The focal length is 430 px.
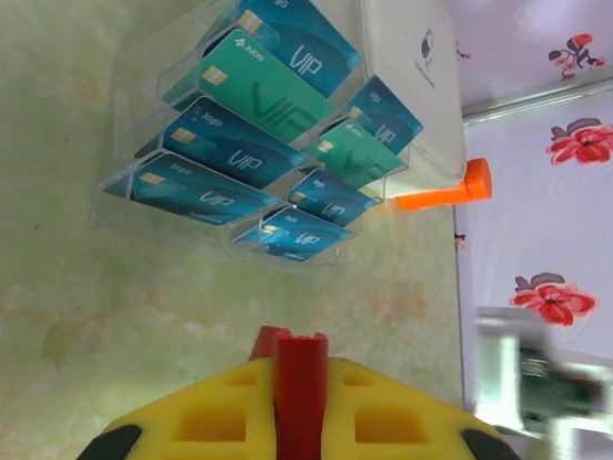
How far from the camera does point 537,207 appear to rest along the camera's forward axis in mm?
760

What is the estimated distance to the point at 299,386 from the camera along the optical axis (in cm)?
6.5

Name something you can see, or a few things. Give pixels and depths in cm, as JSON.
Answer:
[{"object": "red card holder", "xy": [301, 398], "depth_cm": 6.5}]

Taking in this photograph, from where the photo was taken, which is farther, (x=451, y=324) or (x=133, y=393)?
(x=451, y=324)

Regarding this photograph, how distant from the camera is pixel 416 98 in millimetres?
398

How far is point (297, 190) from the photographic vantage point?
29.0cm

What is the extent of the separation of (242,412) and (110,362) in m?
0.184

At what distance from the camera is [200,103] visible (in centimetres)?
20.0

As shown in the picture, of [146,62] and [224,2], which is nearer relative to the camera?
[224,2]

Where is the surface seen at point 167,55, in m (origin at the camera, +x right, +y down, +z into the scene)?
(-0.091, -0.114, 0.276)

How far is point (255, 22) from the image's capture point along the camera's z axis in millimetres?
205

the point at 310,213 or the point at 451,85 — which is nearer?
the point at 310,213

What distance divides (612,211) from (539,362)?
685 millimetres

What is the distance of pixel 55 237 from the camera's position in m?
0.206

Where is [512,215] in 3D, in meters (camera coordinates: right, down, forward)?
(0.366, -0.026, 0.779)

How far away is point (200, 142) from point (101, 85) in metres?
0.069

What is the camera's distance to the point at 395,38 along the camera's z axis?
14.44 inches

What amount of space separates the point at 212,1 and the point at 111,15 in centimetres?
8.4
